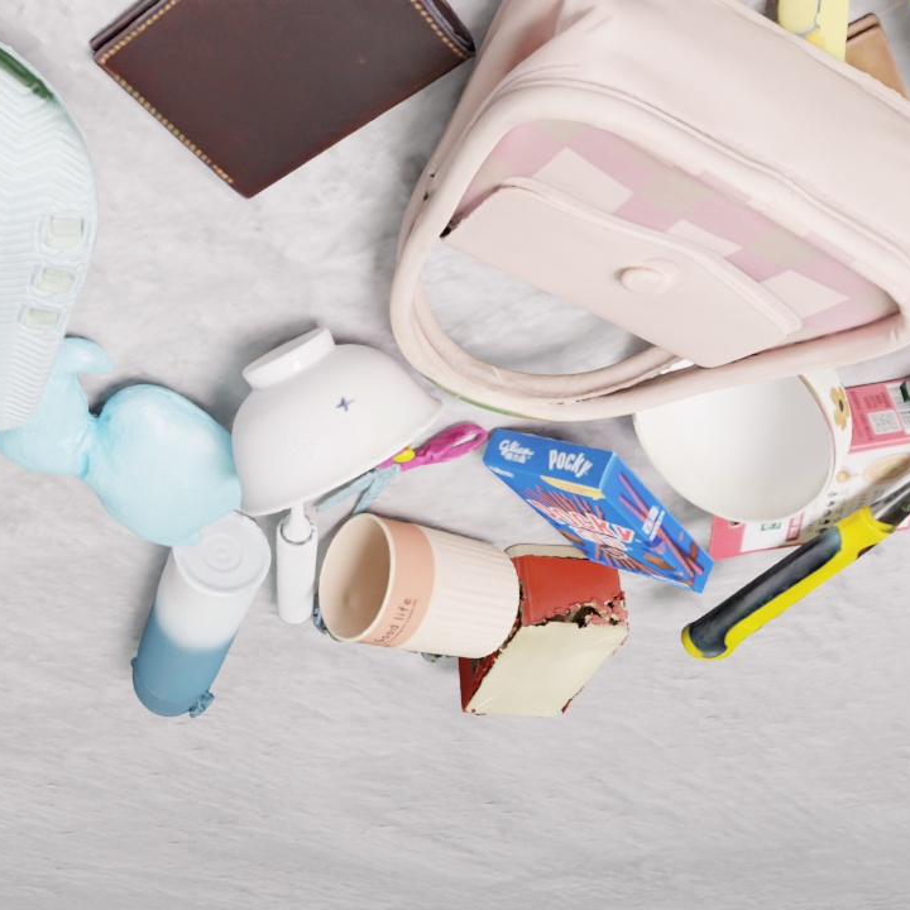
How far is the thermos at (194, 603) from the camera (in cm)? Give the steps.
Opposite edges: (239, 513), (149, 711)
Actual size across the view: about 15.3 cm
Size in the image = sqrt((239 - 149)^2 + (711 - 513)^2) = 217 px
Focal length: about 1160 px
Distance from the camera = focal length * actual size / size in the image = 1160 * 15.3 / 217 = 81.8 cm
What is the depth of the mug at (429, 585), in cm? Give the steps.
Opposite edges: (319, 569), (516, 617)
Actual size across the view: about 13.5 cm
Size in the image = sqrt((516 - 319)^2 + (617 - 569)^2) = 203 px
Distance from the camera = focal length * actual size / size in the image = 1160 * 13.5 / 203 = 77.1 cm
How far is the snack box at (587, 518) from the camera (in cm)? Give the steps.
Opposite edges: (522, 433), (700, 593)
Actual size across the view: about 14.6 cm
Size in the image = sqrt((700 - 522)^2 + (593 - 433)^2) = 239 px
Distance from the camera = focal length * actual size / size in the image = 1160 * 14.6 / 239 = 70.9 cm
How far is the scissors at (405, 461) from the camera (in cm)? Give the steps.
Opposite edges: (322, 510), (477, 424)
Actual size across the view: about 10.9 cm
Size in the image = sqrt((477 - 322)^2 + (510 - 424)^2) = 177 px
Distance from the camera = focal length * actual size / size in the image = 1160 * 10.9 / 177 = 71.4 cm
